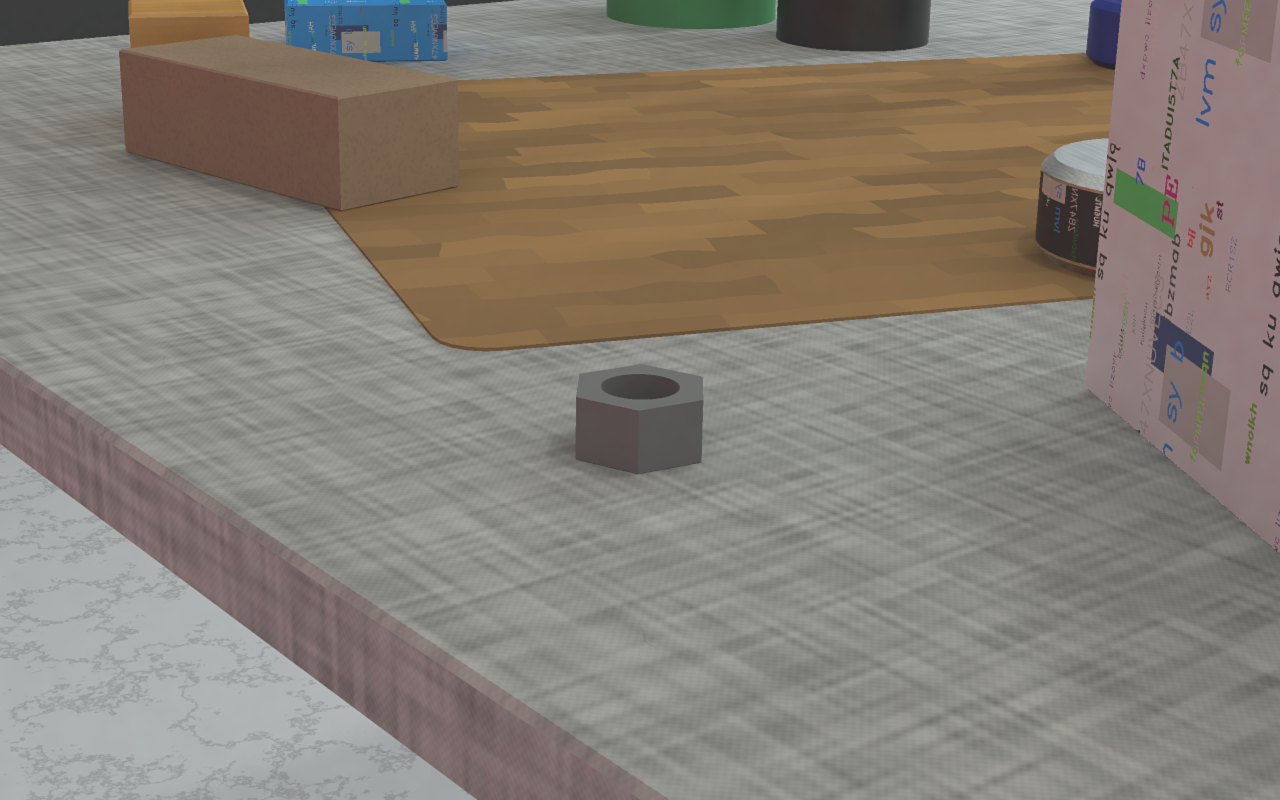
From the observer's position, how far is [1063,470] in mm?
510

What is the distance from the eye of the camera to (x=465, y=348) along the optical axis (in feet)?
1.95

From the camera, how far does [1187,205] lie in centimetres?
50.0

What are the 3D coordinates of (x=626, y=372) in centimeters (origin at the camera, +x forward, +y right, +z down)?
(52.4, -0.4, -0.7)

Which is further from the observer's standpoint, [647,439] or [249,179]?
[249,179]

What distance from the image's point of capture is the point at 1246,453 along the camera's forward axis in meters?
0.47

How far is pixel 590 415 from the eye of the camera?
0.50 m

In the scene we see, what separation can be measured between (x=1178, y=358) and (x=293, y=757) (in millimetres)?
1538

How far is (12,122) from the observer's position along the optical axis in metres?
0.90

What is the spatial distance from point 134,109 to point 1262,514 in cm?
52.2

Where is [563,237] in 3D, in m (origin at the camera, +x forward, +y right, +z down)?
(0.717, -0.027, -0.058)

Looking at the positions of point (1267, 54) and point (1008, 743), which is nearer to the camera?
point (1008, 743)

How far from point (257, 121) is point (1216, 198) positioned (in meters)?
0.41

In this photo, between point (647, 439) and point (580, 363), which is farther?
point (580, 363)

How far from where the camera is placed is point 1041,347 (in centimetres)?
60.7

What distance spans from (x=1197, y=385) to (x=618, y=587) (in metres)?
0.16

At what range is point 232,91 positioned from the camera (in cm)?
77.5
